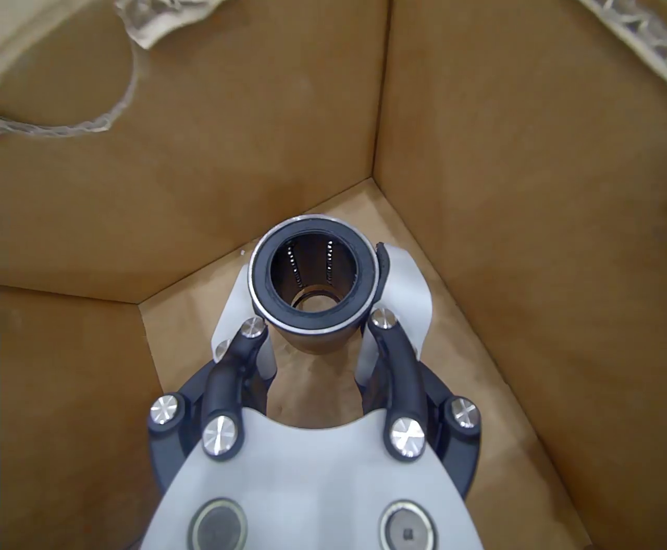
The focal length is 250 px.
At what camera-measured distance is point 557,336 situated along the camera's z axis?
0.295 ft

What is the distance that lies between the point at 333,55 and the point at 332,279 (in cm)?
9.6

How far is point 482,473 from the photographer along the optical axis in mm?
137

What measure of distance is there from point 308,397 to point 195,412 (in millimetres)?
106

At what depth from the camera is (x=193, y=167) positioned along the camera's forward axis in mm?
109

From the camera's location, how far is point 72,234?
106 millimetres

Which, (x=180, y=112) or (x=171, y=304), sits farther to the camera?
(x=171, y=304)

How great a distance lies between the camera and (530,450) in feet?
0.445

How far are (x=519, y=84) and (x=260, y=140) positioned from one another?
9.8 cm

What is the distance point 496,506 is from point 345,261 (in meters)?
0.177

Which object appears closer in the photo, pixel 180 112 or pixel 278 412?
pixel 180 112

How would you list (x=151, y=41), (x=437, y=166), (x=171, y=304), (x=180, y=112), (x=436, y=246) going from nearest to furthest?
(x=151, y=41) → (x=180, y=112) → (x=437, y=166) → (x=436, y=246) → (x=171, y=304)

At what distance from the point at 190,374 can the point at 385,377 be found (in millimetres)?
163

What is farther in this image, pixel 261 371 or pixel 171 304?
pixel 171 304

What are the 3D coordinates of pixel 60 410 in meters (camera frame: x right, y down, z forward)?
(-0.129, 0.073, 0.112)

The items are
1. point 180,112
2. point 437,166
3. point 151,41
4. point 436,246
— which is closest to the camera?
point 151,41

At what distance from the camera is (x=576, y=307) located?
0.075 m

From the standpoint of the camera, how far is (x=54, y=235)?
102mm

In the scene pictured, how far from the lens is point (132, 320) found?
18.2cm

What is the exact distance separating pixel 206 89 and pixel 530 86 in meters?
0.097

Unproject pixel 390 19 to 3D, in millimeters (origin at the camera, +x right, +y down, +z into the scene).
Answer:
(26, -94, 88)

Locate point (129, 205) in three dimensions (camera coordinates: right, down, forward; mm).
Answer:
(-87, -26, 109)

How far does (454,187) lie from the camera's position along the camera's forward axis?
0.107 m
